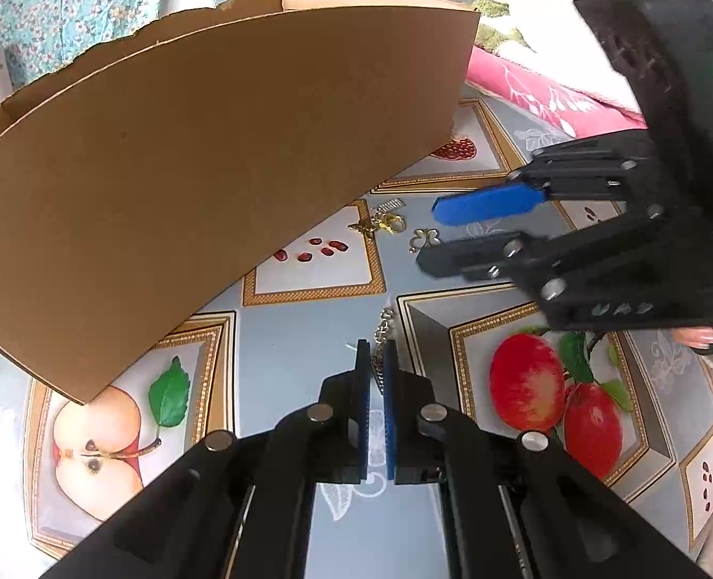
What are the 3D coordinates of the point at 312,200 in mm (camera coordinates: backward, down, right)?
(-161, -45, -23)

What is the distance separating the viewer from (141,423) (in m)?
0.12

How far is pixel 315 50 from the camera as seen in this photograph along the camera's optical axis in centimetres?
9.9

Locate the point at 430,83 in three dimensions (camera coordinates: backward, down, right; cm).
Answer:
(-16.5, -12.4, 4.3)

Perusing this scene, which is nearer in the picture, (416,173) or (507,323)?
(507,323)

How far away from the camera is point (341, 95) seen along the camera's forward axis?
0.412 ft

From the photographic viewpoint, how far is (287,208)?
0.495 ft

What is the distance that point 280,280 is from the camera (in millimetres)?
158

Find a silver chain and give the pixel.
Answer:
(384, 323)

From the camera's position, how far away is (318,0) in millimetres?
211

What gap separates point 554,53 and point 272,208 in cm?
46.8

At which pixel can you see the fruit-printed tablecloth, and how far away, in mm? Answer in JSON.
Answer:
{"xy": [289, 347], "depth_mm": 140}

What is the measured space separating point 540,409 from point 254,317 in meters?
0.14

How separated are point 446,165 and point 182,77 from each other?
0.614ft

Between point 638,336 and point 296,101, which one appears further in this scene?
point 638,336

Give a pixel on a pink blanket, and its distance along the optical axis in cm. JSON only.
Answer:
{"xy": [543, 98], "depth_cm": 29.2}

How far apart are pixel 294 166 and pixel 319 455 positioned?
116 mm

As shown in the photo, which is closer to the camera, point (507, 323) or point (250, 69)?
point (250, 69)

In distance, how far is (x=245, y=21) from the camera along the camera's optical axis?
71 millimetres

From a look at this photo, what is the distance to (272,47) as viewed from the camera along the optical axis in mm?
86
